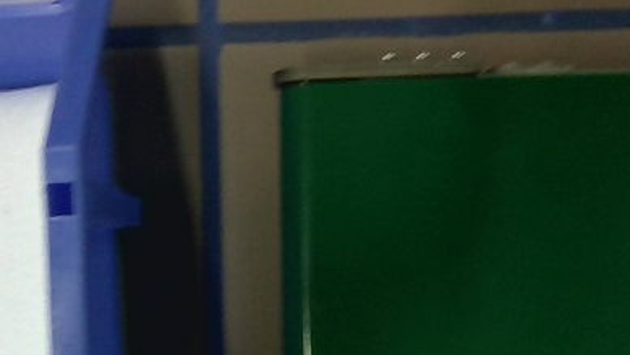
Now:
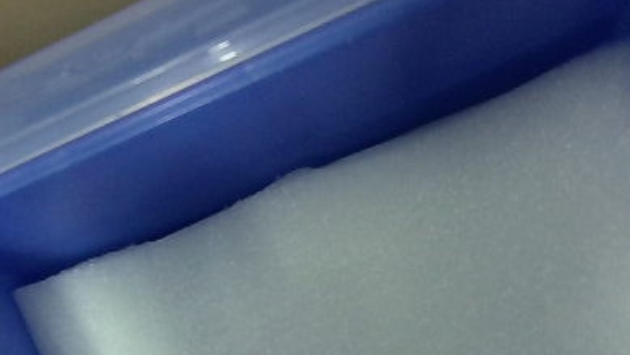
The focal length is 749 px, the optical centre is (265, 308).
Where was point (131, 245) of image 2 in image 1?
out of view
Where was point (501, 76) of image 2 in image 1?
[18, 78]
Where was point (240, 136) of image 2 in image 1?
out of view
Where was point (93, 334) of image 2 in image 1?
out of view
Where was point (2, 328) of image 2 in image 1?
out of view
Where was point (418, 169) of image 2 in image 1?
out of view
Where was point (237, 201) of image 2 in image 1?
out of view
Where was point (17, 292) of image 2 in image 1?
out of view
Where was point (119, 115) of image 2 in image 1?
out of view
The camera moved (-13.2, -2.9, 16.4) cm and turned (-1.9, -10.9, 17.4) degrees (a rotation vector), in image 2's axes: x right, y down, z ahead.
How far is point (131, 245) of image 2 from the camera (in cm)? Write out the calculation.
Same point in image 1: out of view, so can't triangulate
Depth ≈ 20.5 cm
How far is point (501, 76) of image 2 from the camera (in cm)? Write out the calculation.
Same point in image 1: (18, 78)
Lens distortion: small
Corrected for the turn = (18, 78) rotated by (1.9, 10.9, -17.4) degrees = (107, 124)
Shift in x = 107 - 501 = -394 px
Pixels from centre = 107 - 265 = -158 px
Depth = (focal length * move right - pixels from centre * move ahead) / shift = (749 * (-13.2) - (-158) * 16.4) / (-394) = (-9886.8 - (-2591.2)) / (-394) = -7295.6 / (-394) = 18.5 cm
